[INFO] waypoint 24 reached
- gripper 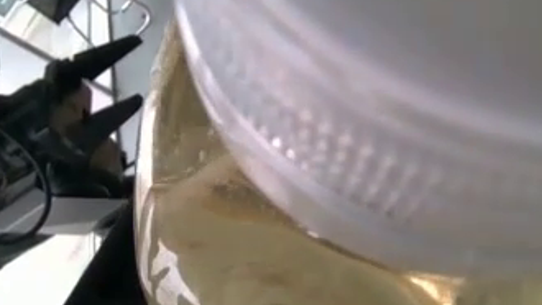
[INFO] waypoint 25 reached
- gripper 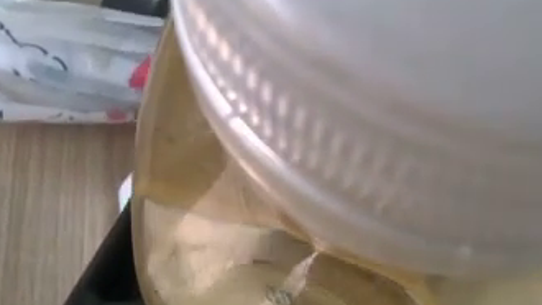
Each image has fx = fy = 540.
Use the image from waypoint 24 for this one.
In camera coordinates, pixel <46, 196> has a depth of 21.7 in.
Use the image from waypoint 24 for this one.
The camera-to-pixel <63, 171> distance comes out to 22.0 in.
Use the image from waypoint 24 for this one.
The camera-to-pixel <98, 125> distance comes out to 21.9 in.
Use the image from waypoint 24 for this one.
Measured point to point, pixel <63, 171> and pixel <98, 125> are 2.3 in apart.
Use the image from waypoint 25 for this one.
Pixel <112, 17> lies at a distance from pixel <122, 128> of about 3.3 in.
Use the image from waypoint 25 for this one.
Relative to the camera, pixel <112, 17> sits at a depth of 11.1 in.
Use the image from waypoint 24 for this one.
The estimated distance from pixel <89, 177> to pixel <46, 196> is 1.8 in.
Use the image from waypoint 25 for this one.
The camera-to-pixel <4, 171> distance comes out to 11.5 in.
